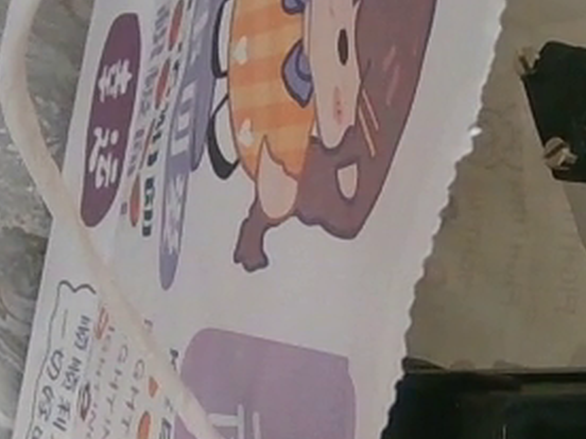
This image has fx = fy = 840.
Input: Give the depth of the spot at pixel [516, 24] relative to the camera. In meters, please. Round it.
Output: Close to 0.44 meters.
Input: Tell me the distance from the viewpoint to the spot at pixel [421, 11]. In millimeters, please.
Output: It's roughly 106 millimeters from the lens.
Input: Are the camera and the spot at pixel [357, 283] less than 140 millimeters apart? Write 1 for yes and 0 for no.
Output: 1
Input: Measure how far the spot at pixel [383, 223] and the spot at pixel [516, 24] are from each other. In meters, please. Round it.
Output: Best guess: 0.37 meters.
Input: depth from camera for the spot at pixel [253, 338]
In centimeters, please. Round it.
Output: Depth: 14 centimeters.
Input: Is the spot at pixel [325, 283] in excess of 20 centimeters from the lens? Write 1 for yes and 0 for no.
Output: 0
